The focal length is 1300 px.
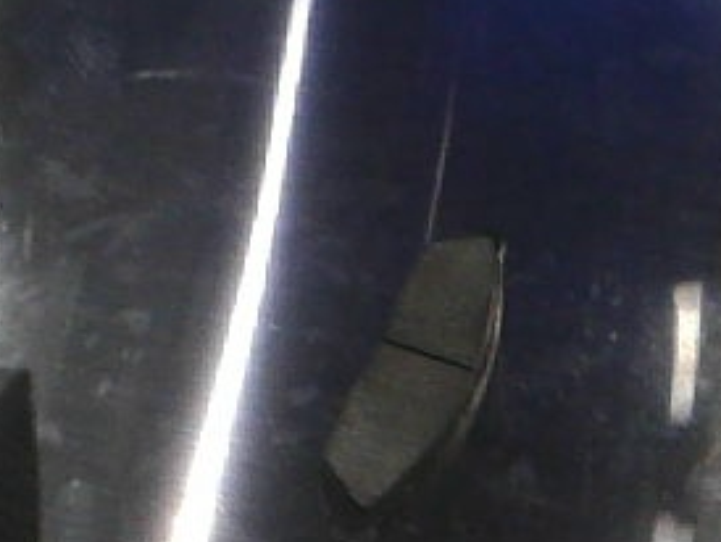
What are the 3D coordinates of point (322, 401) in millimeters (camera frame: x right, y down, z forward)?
(-12, 42, 427)

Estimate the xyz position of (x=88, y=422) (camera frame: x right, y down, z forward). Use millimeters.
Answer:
(-86, 47, 430)

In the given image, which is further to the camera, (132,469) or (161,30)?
(161,30)

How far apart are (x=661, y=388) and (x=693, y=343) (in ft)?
0.066

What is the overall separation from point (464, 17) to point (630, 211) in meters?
0.112

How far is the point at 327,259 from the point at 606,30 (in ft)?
0.491

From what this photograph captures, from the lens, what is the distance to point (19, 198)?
48.1cm

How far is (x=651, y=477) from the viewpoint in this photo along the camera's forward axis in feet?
1.330

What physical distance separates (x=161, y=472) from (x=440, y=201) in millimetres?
133

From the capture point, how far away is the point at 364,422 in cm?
41.0

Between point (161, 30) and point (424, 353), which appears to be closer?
point (424, 353)

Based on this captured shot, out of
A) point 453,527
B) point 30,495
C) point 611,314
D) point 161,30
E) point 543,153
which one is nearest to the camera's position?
point 30,495

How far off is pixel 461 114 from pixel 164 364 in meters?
0.144

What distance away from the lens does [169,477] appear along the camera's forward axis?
0.418m

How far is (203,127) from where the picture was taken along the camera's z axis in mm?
491

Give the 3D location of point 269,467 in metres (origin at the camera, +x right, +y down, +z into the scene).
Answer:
(-0.028, 0.060, 0.417)

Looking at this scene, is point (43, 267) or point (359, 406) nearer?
point (359, 406)

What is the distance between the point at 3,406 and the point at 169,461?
31.2 centimetres

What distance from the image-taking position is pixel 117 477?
0.420 metres

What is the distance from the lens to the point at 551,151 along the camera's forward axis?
1.554 feet

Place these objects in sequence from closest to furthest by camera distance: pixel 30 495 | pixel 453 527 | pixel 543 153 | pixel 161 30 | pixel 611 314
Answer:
pixel 30 495
pixel 453 527
pixel 611 314
pixel 543 153
pixel 161 30

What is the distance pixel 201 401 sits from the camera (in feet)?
1.413

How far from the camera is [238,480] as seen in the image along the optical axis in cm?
41.6
